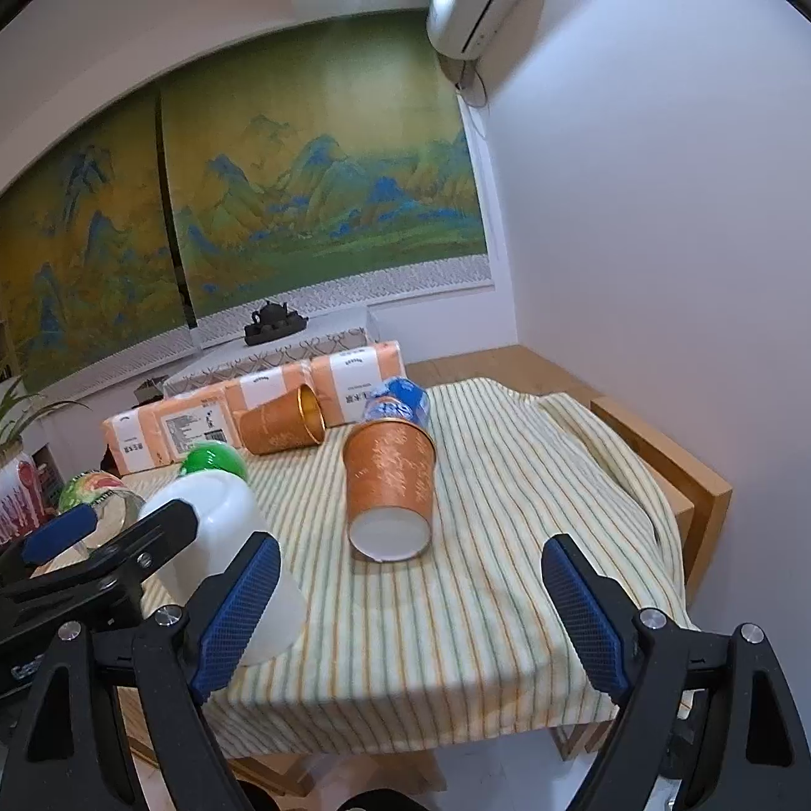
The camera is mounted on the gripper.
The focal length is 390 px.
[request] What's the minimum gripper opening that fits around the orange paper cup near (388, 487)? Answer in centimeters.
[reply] 6
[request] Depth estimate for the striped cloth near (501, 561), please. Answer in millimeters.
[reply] 228
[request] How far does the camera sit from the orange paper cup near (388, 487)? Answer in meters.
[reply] 0.24
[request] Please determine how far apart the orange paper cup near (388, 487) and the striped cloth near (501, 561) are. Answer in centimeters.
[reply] 9
